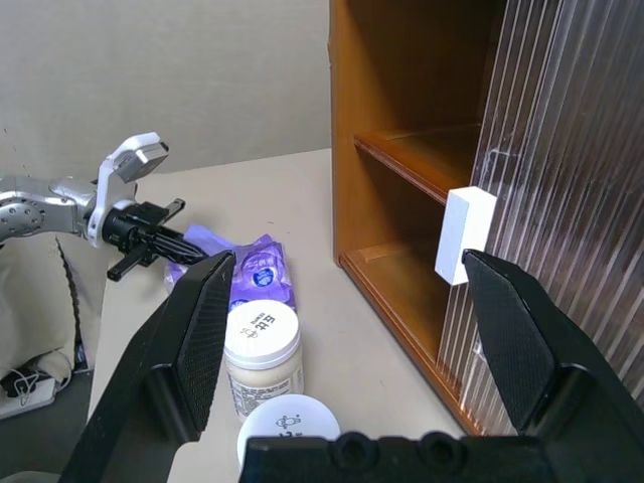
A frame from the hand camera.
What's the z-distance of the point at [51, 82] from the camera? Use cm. roughly 87.4 cm
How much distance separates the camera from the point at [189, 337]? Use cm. roughly 7.4 cm
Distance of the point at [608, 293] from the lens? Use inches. roughly 6.5 in
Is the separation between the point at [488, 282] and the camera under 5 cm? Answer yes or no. no
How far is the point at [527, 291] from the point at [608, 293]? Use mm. roughly 113 mm
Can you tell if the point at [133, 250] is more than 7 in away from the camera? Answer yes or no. yes
